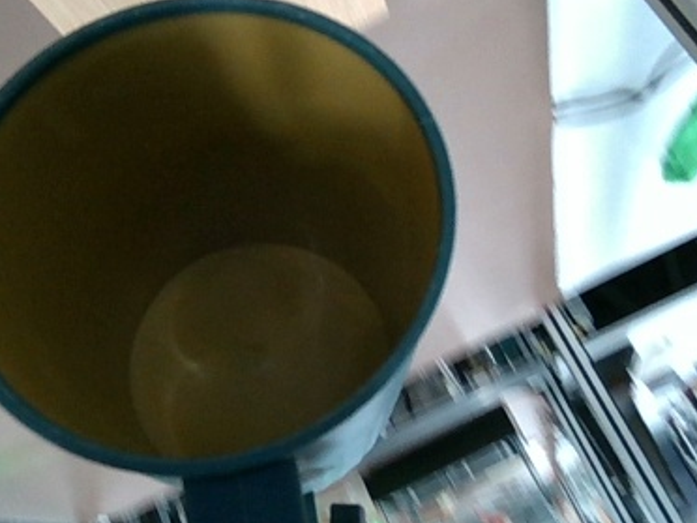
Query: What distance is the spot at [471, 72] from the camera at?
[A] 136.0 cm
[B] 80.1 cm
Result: B
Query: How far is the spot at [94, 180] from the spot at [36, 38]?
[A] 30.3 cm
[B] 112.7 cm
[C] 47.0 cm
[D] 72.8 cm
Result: C
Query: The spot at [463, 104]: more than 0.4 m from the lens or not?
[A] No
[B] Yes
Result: B
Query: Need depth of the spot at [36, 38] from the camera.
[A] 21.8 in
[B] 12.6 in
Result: A
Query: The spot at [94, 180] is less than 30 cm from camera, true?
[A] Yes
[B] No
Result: A
